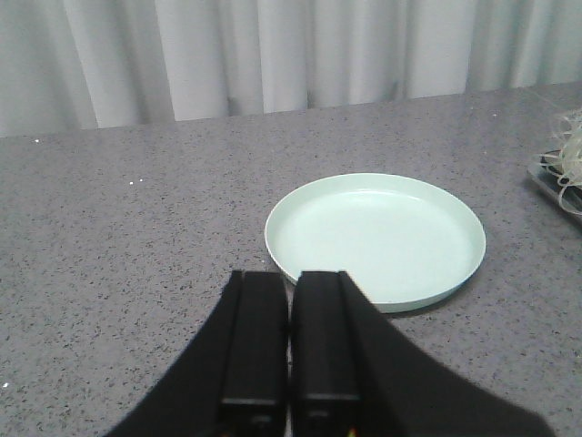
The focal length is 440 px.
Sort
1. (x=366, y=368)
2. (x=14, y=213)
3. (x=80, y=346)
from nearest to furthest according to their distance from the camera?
(x=366, y=368)
(x=80, y=346)
(x=14, y=213)

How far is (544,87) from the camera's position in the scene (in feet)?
2.434

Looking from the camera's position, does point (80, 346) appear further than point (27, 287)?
No

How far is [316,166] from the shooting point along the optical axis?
54.1 cm

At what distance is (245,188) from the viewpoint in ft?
1.650

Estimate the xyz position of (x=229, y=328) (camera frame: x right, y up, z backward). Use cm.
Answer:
(-1.2, -2.6, -8.8)

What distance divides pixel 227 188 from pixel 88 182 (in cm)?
17.0

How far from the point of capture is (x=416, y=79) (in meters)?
0.722

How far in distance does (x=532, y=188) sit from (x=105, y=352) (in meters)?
0.431

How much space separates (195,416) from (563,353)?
0.308 m

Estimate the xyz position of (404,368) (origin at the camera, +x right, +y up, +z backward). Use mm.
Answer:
(18, -28, -73)

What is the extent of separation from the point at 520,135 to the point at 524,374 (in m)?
0.402

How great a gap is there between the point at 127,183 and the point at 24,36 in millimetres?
297

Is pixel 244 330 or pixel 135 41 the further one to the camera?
pixel 135 41

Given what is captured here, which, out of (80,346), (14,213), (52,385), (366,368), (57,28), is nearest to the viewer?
(366,368)

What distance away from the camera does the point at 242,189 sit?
499 millimetres

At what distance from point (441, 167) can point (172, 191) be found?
0.313 m

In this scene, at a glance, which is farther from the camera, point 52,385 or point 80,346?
point 80,346

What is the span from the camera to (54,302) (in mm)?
360

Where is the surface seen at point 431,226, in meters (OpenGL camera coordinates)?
(0.130, -0.026, -0.415)

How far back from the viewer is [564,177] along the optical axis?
1.370 feet

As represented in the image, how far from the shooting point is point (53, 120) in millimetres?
698

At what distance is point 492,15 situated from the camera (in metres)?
0.690
